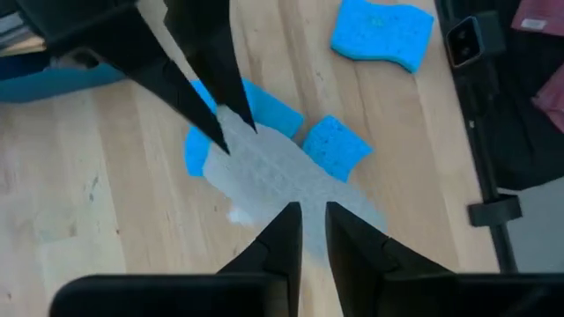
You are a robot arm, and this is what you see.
(1) Estimate the real-world distance between the spot at pixel [94, 116] and the spot at pixel [4, 118]. Answer in a sentence.
Solution: The vector from the spot at pixel [94, 116] to the spot at pixel [4, 118] has a length of 10.3 centimetres.
(2) Depth reading at the spot at pixel [94, 116]? Answer in a sentence.
Solution: The spot at pixel [94, 116] lies at roughly 32.9 centimetres from the camera.
(3) What's the depth to the spot at pixel [471, 140]? Answer in a sentence.
Solution: The camera is separated from the spot at pixel [471, 140] by 33.4 centimetres.
(4) How far away from the viewer does the spot at pixel [4, 118] sit? Answer in a sentence.
Solution: The spot at pixel [4, 118] appears at a camera distance of 32.7 centimetres.
(5) I'd like the distance from the camera to the spot at pixel [478, 256]. Answer in a sentence.
Solution: From the lens, the spot at pixel [478, 256] is about 32.9 centimetres away.
(6) depth of the spot at pixel [99, 254]
Answer in a sentence.
Solution: Along the camera's viewing axis, the spot at pixel [99, 254] is 32.2 centimetres out.
(7) How far from the camera would you say the spot at pixel [132, 129] is? Answer in a sentence.
Solution: The spot at pixel [132, 129] lies at roughly 32.9 centimetres from the camera.
